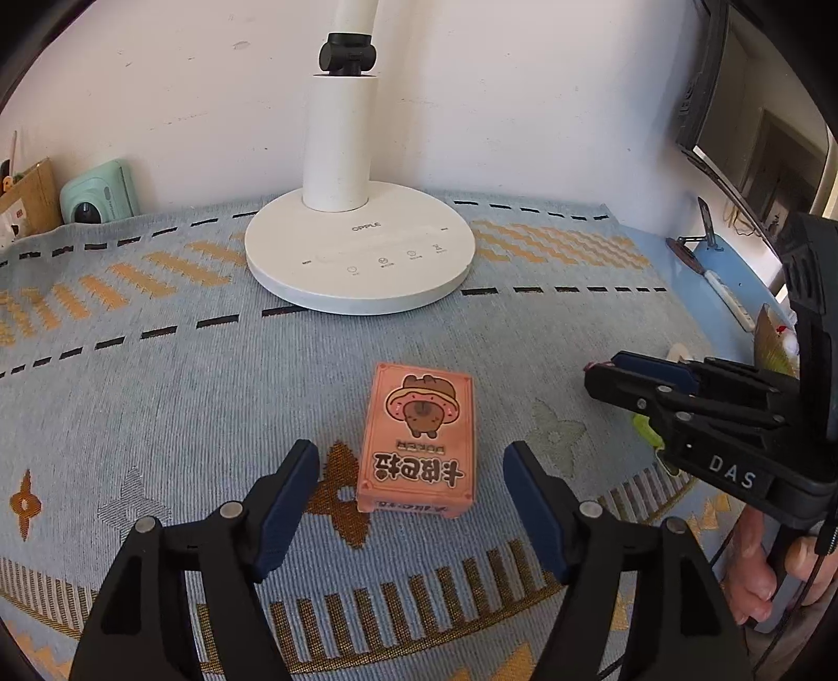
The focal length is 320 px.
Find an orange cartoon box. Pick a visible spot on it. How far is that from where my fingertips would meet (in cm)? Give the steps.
Where the fingertips would meet: pixel (410, 444), depth ≈ 13.1 cm
Orange cartoon box: pixel (417, 459), depth ≈ 10.8 cm
Forward = object depth - fingertip depth = 10.8 - 13.1 = -2.3 cm
Right of the fingertips ≈ 0.3 cm
Down from the fingertips ≈ -0.1 cm
Straight-line distance = √(forward² + right² + down²) = √((-2.3)² + 0.3² + (-0.1)²) = 2.3 cm
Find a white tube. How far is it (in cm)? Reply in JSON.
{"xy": [341, 102], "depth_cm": 14.5}
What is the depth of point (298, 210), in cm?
20.4
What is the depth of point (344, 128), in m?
0.160
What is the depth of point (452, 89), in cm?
20.6
